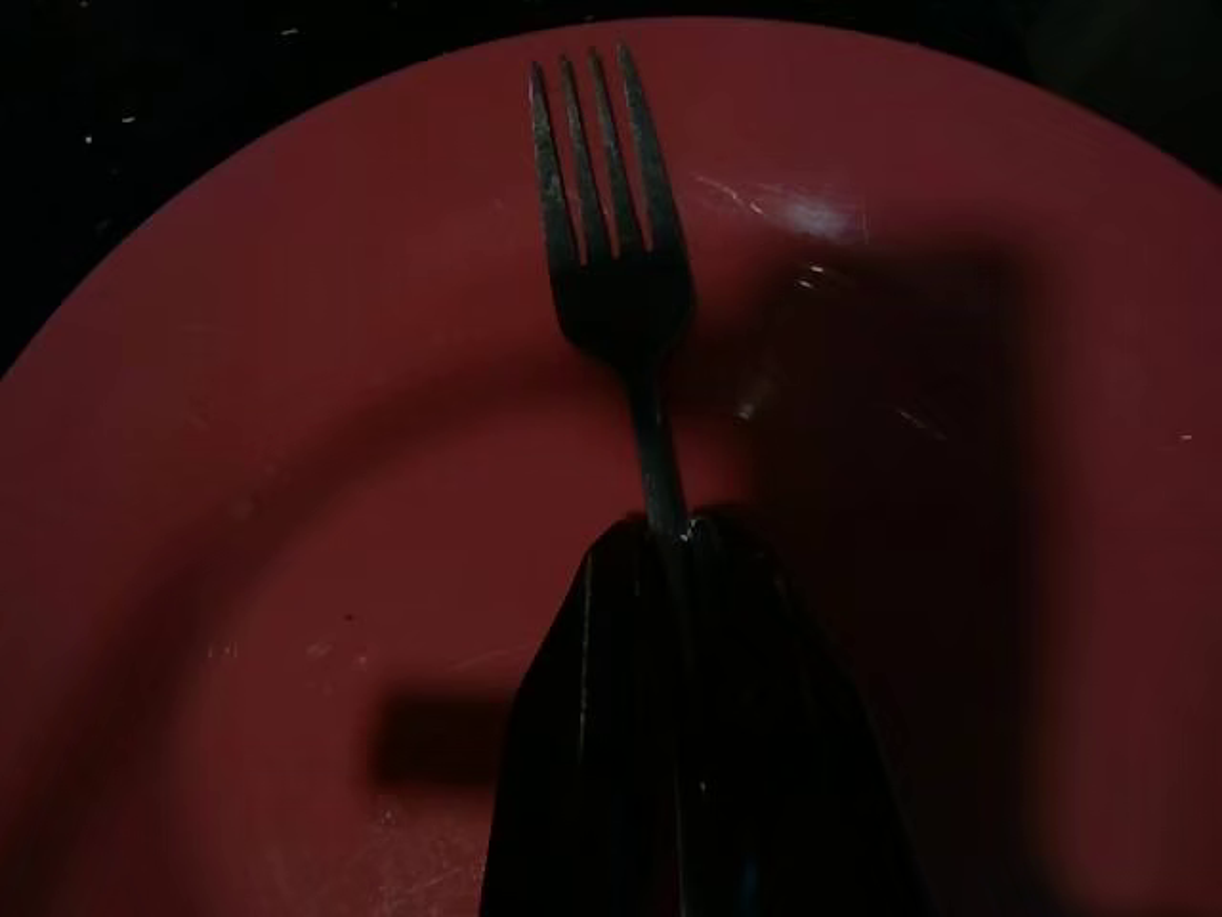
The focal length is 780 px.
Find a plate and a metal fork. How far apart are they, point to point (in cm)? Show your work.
Plate: pixel (316, 463), depth ≈ 12.2 cm
Metal fork: pixel (625, 295), depth ≈ 12.2 cm
Difference across the image ≈ 5.5 cm
Depth difference = 12.2 - 12.2 = 0.0 cm
Straight-line distance = √(difference across the image² + depth difference²) = √(5.5² + 0.0²) = 5.5 cm
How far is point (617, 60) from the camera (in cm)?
12.8
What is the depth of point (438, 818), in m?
0.102
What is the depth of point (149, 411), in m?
0.118
